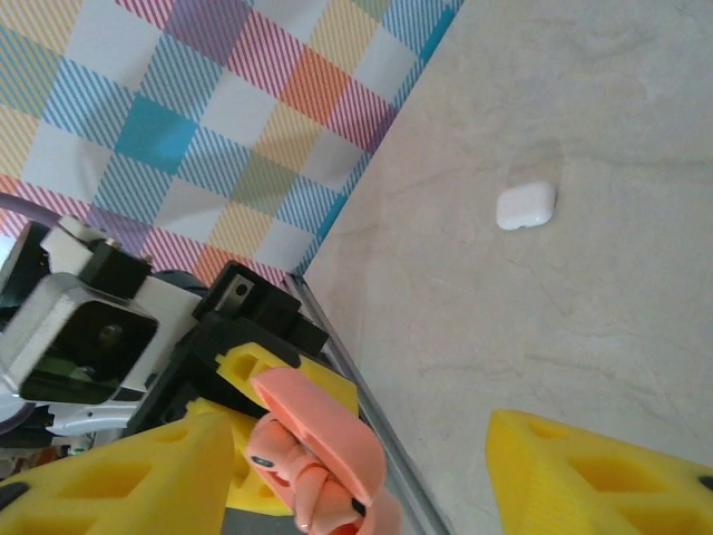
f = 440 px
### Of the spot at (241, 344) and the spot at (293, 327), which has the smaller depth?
spot at (241, 344)

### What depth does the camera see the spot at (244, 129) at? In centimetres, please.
66.4

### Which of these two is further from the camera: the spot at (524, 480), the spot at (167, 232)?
spot at (167, 232)

